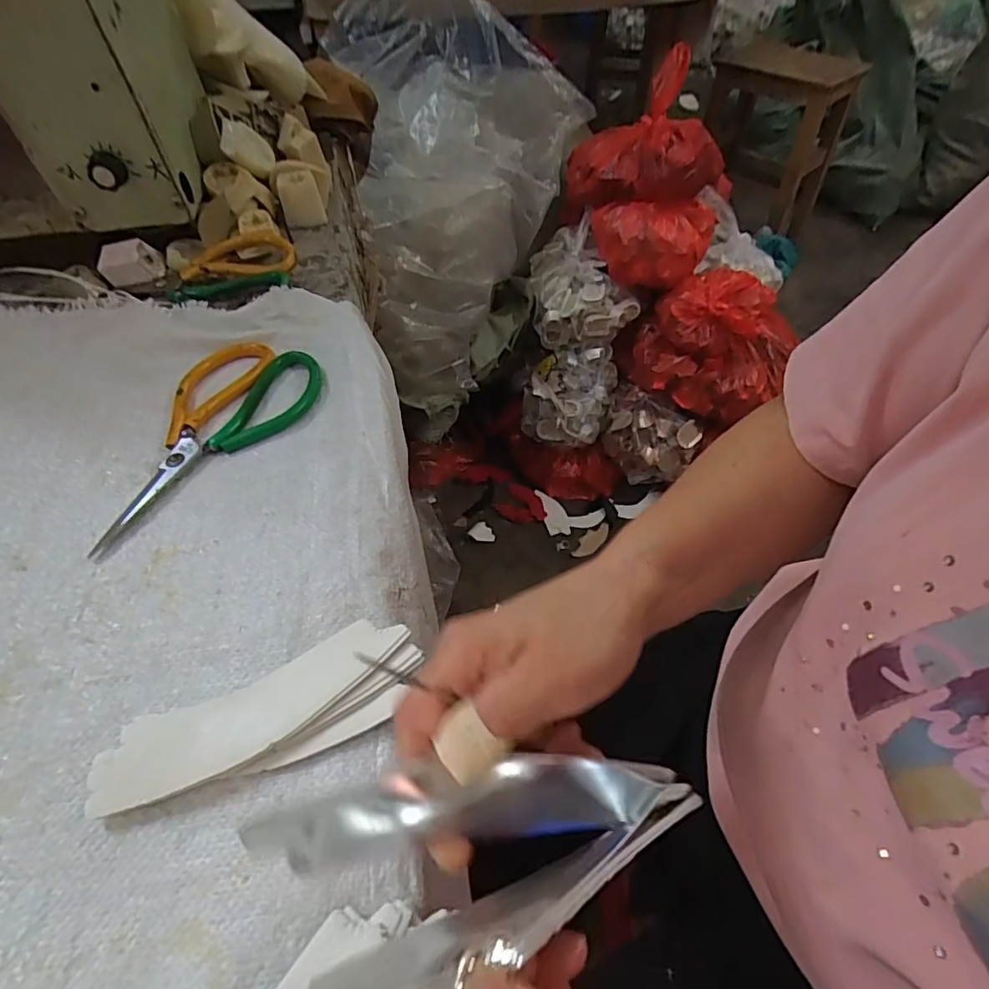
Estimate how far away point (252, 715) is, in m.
0.273
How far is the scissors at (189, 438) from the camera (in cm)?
39.2
